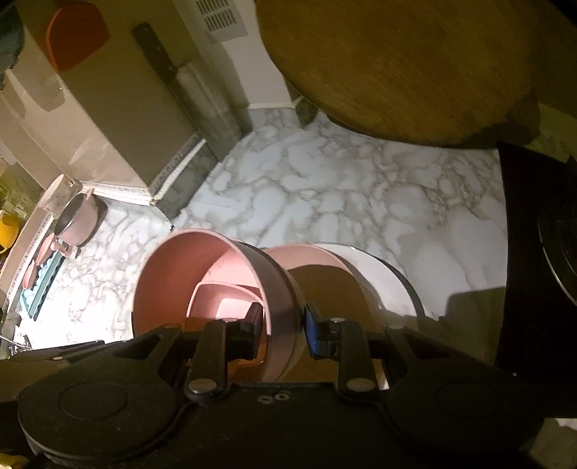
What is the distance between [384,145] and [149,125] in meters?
0.376

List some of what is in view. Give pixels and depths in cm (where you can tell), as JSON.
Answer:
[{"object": "pink pot", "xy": [78, 220], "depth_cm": 47.2}, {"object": "round wooden board", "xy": [396, 64], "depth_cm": 26.8}, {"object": "teal rack", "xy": [39, 285]}]

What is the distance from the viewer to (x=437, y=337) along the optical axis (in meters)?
0.230

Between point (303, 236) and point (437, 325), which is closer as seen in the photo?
point (437, 325)

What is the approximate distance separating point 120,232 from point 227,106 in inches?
13.12

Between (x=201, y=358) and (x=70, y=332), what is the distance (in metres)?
0.529

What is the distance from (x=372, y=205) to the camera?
1.112 ft

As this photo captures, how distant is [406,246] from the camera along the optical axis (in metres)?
0.295

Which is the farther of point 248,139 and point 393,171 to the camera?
point 248,139

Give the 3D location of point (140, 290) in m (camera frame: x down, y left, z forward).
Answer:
(0.029, 0.092, 0.155)

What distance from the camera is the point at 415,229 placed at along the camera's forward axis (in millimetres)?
302

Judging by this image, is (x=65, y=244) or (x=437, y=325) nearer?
(x=437, y=325)

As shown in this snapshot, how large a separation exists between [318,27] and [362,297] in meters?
0.333

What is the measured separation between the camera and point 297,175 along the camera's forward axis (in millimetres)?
408

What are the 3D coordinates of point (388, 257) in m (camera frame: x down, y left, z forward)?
(0.015, -0.123, 0.295)

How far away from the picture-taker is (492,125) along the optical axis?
0.262 m

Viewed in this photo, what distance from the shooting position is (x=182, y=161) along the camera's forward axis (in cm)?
43.0

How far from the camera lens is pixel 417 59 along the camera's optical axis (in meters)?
0.245
